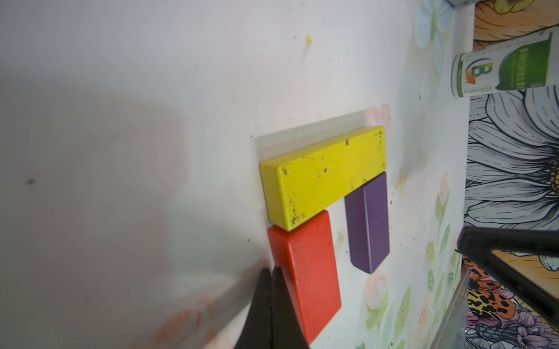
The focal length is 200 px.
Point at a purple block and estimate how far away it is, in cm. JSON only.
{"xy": [367, 199], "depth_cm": 12.1}
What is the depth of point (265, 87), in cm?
8.8
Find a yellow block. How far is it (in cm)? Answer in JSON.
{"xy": [311, 176], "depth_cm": 8.9}
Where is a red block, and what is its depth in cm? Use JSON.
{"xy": [303, 246], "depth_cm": 9.0}
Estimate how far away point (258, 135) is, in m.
0.089
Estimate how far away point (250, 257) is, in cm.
9.4
